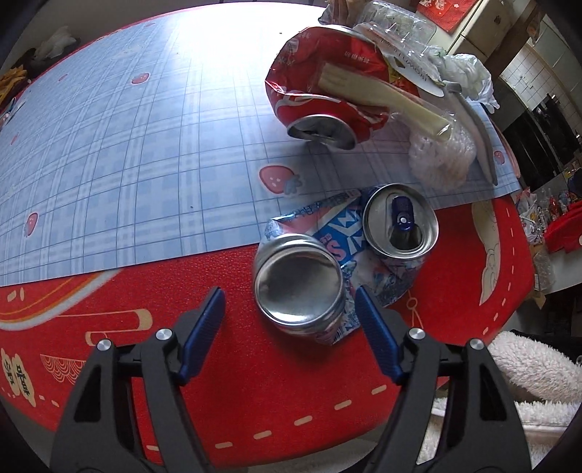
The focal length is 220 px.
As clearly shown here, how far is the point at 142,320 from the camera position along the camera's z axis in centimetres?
11.1

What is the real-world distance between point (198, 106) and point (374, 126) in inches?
6.20

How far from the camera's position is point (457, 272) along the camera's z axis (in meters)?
0.164

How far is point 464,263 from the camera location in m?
0.169

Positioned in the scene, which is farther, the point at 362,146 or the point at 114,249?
the point at 362,146

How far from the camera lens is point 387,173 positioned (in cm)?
18.2

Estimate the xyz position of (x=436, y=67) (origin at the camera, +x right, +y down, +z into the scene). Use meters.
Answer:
(0.202, -0.232, 0.196)

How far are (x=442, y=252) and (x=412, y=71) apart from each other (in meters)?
0.178

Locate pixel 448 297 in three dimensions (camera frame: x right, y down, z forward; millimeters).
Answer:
(136, 55, 154)

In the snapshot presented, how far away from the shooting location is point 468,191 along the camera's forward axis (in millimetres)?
203

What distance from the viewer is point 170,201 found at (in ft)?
0.460

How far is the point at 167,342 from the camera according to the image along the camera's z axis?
6.3 cm

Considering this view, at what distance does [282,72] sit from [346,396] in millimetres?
238

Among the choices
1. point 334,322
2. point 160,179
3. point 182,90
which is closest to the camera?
point 334,322

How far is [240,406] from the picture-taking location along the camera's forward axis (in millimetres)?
105

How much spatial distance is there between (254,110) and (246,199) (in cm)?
9.3

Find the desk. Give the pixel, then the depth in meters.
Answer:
(226, 364), 0.113 meters

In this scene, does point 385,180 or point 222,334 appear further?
point 385,180
